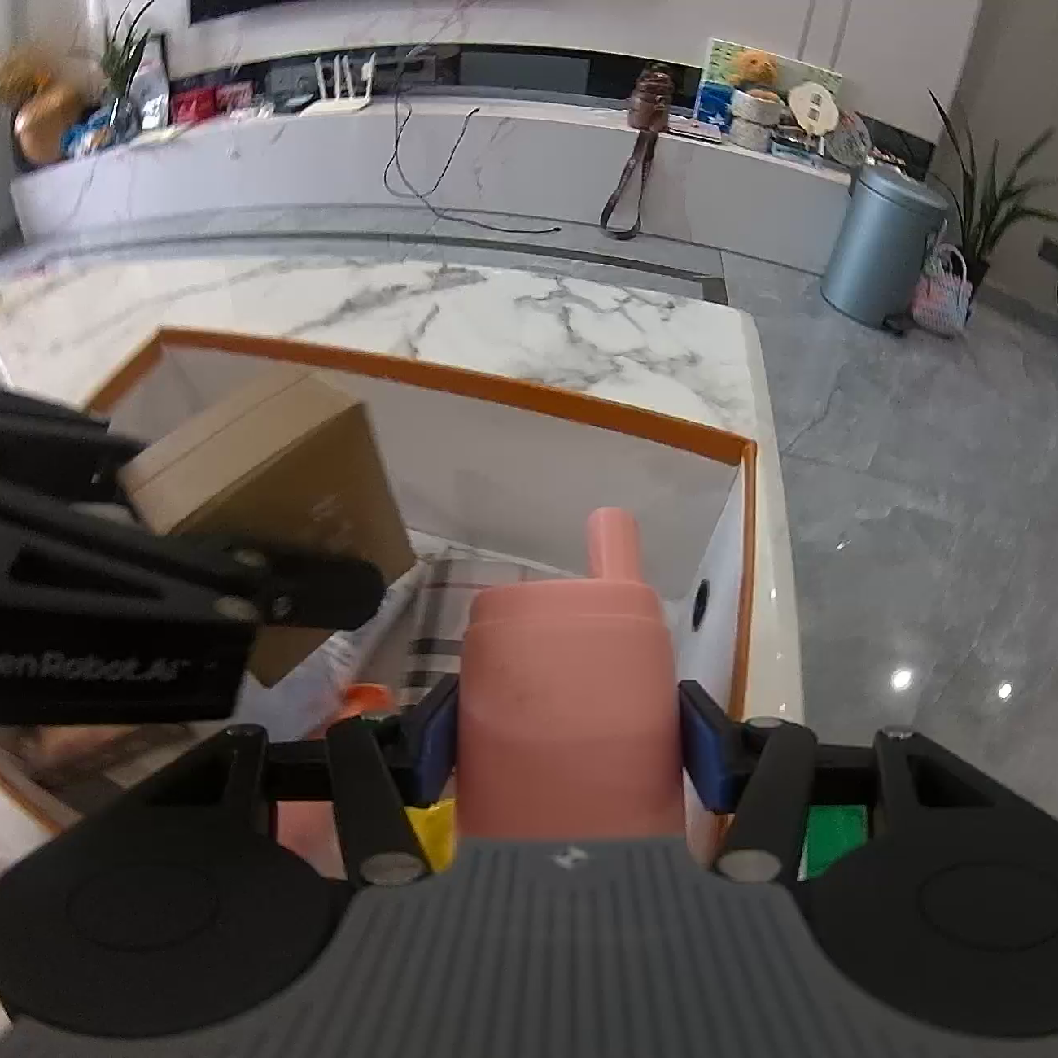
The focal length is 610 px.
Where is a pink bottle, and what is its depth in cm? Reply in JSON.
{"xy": [570, 736], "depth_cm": 10.7}
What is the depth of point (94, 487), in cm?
12.5
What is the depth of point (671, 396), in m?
0.432
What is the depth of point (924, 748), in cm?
7.9
